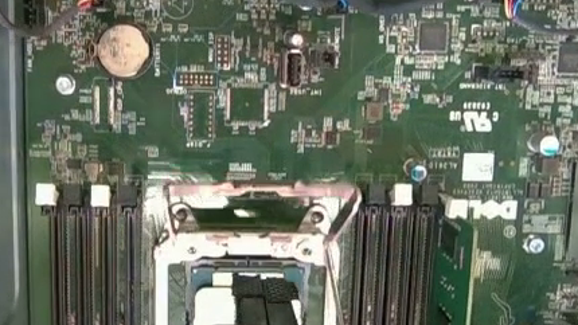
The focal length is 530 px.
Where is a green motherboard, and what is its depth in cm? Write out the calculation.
Position in the image: (202, 81)
Opposite edges: (25, 173), (573, 178)
Apparent span = sqrt((573 - 25)**2 + (178 - 173)**2) = 548 px
Actual span ~ 22.8 cm
Distance from the camera = focal length * actual span / apparent span = 530 * 22.8 / 548 = 22.1 cm
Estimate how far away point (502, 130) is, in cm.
22.0
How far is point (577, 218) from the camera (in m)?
0.219
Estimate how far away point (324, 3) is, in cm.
21.1
